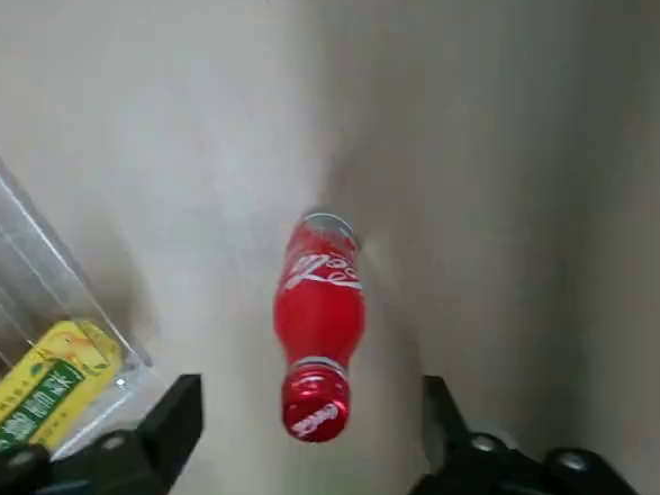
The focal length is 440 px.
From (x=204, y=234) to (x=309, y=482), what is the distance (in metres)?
0.278

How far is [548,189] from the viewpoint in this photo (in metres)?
0.323

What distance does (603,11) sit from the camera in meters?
0.278

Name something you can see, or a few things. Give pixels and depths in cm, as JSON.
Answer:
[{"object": "red cap", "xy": [316, 403], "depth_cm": 17.4}]

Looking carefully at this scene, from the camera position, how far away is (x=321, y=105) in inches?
11.96

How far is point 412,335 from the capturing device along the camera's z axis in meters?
0.373

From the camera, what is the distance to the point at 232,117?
1.012 ft

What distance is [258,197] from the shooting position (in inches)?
12.99

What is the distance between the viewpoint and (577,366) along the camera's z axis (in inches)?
15.04

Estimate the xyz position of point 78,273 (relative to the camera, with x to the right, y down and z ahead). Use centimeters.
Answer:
(-20.5, 2.2, 35.7)

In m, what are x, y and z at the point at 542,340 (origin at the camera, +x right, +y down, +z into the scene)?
(0.184, 0.080, 0.372)

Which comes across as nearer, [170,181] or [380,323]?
[170,181]

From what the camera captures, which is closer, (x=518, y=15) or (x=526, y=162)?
(x=518, y=15)

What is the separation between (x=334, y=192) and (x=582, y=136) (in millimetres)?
184

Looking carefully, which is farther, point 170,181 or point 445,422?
point 170,181

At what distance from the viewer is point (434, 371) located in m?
0.387

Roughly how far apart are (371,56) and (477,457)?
263 mm

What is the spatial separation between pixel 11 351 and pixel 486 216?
1.368 ft
